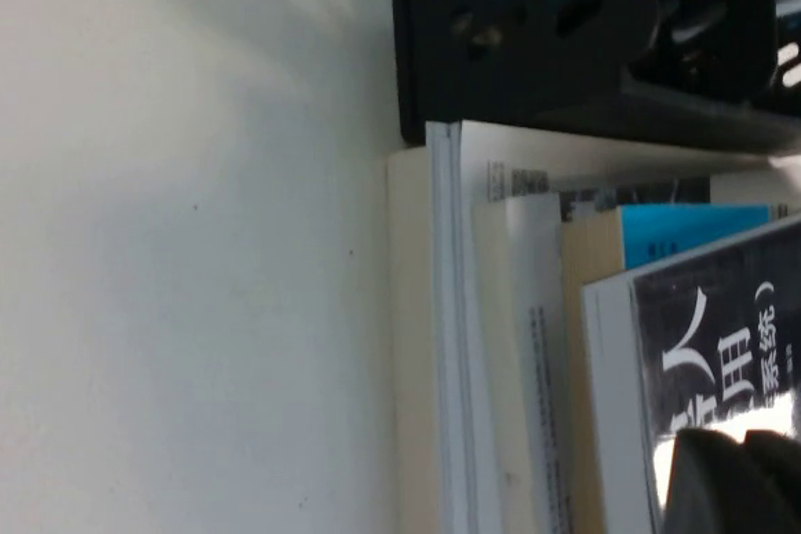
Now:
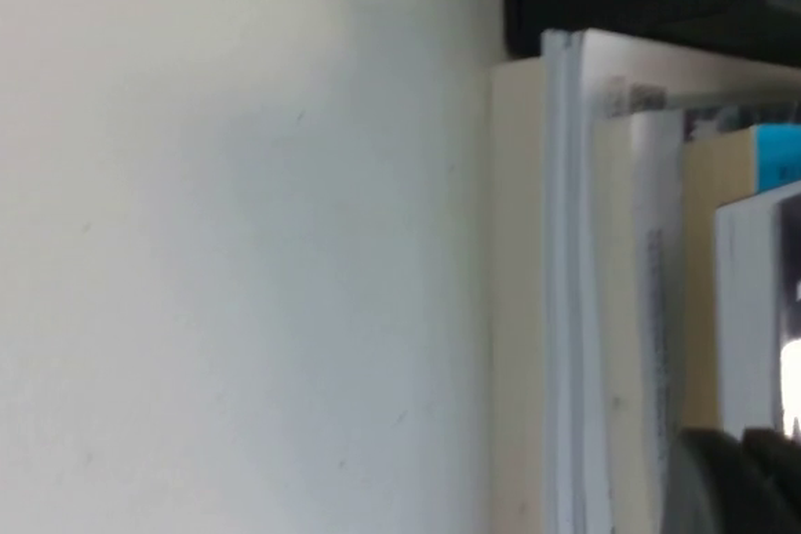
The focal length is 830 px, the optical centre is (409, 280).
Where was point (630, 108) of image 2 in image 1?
[512, 192]
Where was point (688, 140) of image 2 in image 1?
[566, 220]
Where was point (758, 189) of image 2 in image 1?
[627, 266]
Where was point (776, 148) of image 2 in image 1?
[642, 226]
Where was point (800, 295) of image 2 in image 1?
[665, 367]
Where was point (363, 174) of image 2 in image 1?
[255, 261]
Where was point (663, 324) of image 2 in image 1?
[548, 398]
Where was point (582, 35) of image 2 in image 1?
[460, 125]
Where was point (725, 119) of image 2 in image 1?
[603, 199]
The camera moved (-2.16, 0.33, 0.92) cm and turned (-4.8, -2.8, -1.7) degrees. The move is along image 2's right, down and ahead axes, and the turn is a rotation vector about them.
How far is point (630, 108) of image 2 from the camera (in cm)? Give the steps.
Match in image 1: (512, 192)
Lens distortion: small
Corrected for the turn = (512, 192) rotated by (4.8, 2.8, 1.7) degrees = (559, 124)
Shift in x = 559 - 630 = -71 px
Pixels from centre = 559 - 409 = 150 px
Depth = (focal length * move right - pixels from centre * move ahead) / shift = (830 * (-2.16) - 150 * 0.92) / (-71) = (-1792.8 - 138) / (-71) = -1930.8 / (-71) = 27.2 cm
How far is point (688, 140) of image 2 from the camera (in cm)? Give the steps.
Match in image 1: (566, 220)
Lens distortion: small
Corrected for the turn = (566, 220) rotated by (4.8, 2.8, 1.7) degrees = (613, 154)
Shift in x = 613 - 688 = -75 px
Pixels from centre = 613 - 409 = 204 px
Depth = (focal length * move right - pixels from centre * move ahead) / shift = (830 * (-2.16) - 204 * 0.92) / (-75) = (-1792.8 - 187.68) / (-75) = -1980.48 / (-75) = 26.4 cm
